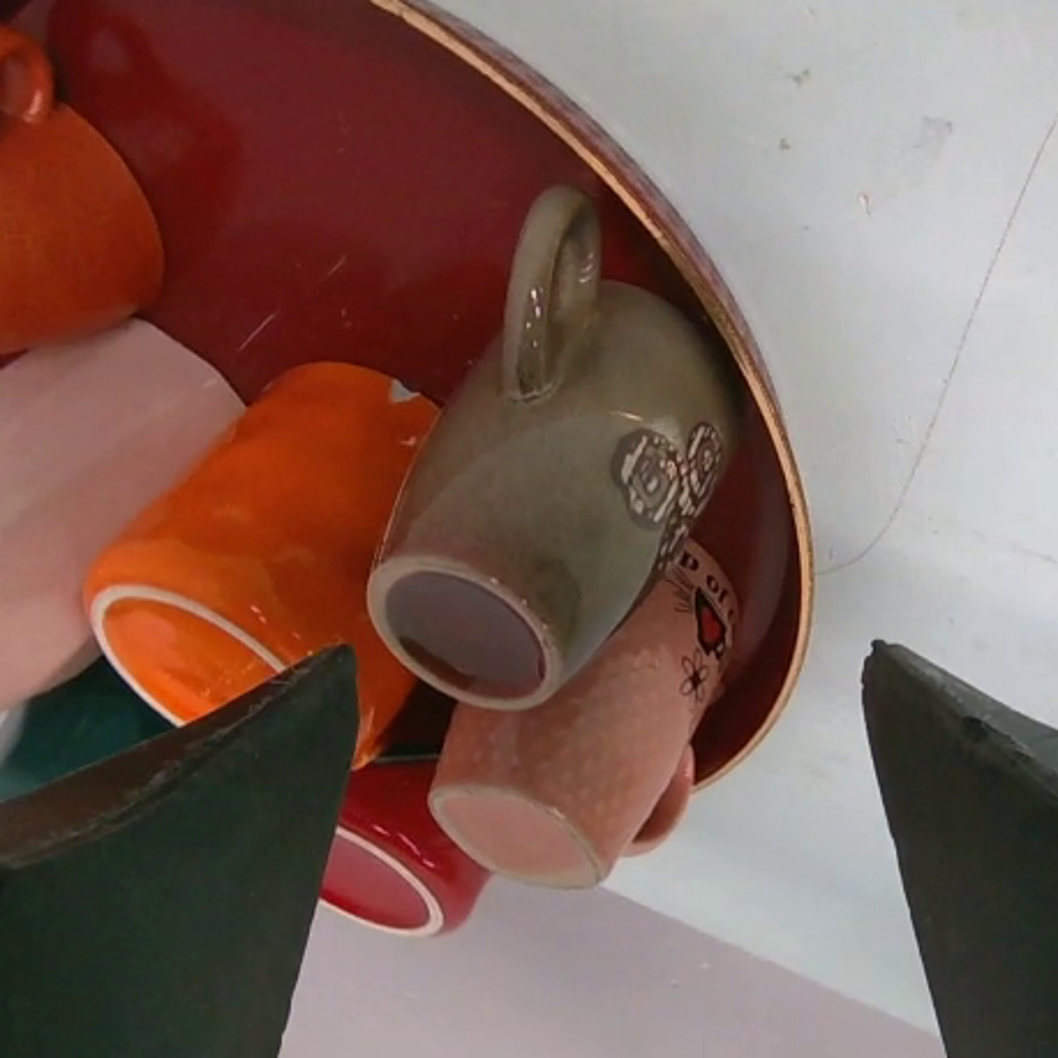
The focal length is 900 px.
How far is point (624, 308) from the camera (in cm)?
19.8
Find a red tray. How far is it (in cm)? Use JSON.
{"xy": [340, 153], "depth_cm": 21.2}
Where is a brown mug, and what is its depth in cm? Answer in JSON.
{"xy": [564, 474], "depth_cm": 17.3}
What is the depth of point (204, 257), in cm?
25.0
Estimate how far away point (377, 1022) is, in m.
0.435
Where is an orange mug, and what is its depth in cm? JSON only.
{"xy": [17, 227], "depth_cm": 21.8}
